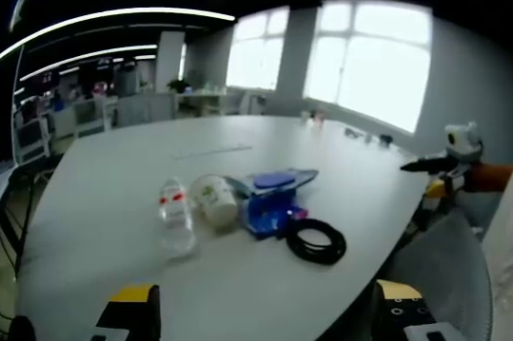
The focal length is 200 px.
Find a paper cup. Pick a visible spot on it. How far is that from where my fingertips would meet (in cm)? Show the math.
Where the fingertips would meet: pixel (255, 278), depth ≈ 12.4 cm
Paper cup: pixel (209, 190), depth ≈ 33.2 cm
Forward = object depth - fingertip depth = 33.2 - 12.4 = 20.8 cm
Right of the fingertips ≈ -8.1 cm
Down from the fingertips ≈ -6.8 cm
Straight-line distance = √(forward² + right² + down²) = √(20.8² + (-8.1)² + (-6.8)²) = 23.3 cm
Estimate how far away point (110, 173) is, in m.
0.448
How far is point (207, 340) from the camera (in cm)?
17.9
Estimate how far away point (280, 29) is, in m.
2.605
